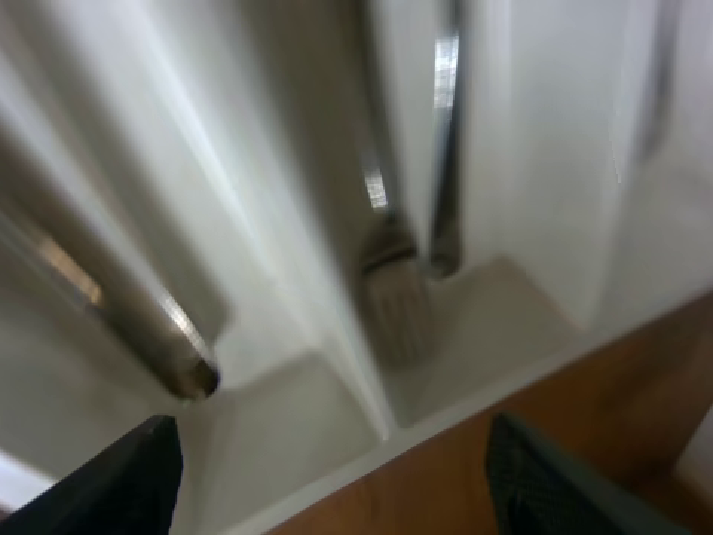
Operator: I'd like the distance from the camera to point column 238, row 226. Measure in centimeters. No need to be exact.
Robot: Close to 17 cm.
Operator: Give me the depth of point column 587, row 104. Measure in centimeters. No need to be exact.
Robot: Estimated at 15 cm.
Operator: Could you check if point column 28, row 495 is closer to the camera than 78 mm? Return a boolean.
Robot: false
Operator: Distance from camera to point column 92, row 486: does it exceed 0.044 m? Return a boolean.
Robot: true
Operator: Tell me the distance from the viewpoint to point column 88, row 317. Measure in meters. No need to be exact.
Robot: The camera is 0.16 m from point column 88, row 317.
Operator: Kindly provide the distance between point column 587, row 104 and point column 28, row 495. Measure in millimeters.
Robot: 203 mm or so.
